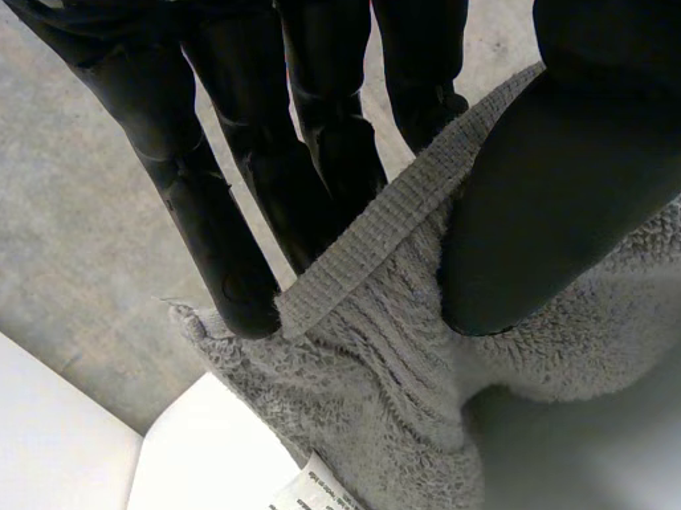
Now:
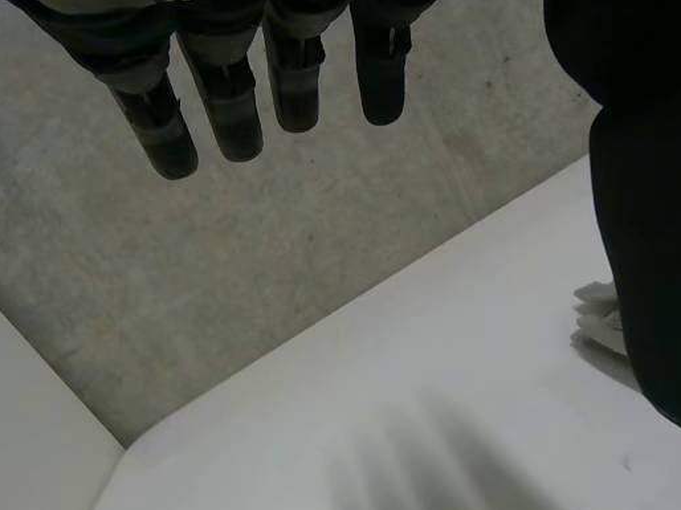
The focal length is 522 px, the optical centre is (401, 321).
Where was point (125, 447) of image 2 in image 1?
[142, 434]
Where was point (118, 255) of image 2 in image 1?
[100, 263]
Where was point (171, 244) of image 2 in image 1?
[147, 245]
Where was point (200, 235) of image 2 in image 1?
[172, 232]
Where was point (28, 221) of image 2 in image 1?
[9, 246]
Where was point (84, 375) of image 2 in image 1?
[90, 377]
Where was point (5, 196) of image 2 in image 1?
out of view
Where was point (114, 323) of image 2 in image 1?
[109, 326]
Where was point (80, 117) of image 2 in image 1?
[37, 140]
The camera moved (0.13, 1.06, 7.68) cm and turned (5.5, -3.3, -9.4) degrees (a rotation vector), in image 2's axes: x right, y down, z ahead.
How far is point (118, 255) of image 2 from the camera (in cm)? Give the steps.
Match in image 1: (100, 263)
Lens distortion: small
With the camera's turn undone = (100, 263) rotated by (-5.5, 3.3, 9.4) degrees = (150, 270)
Disparity in x = 150 - 118 = 32 px
Pixels from centre = 150 - 401 = -251 px
Depth = (focal length * move right - pixels from centre * move ahead) / disparity = (522 * 0.13 - (-251) * 7.68) / 32 = (67.86 - (-1927.68)) / 32 = 1995.54 / 32 = 62.4 cm
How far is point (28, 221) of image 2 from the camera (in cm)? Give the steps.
Match in image 1: (9, 246)
Lens distortion: small
With the camera's turn undone = (9, 246) rotated by (-5.5, 3.3, 9.4) degrees = (71, 241)
Disparity in x = 71 - 28 = 43 px
Pixels from centre = 71 - 401 = -330 px
Depth = (focal length * move right - pixels from centre * move ahead) / disparity = (522 * 0.13 - (-330) * 7.68) / 43 = (67.86 - (-2534.4)) / 43 = 2602.26 / 43 = 60.5 cm
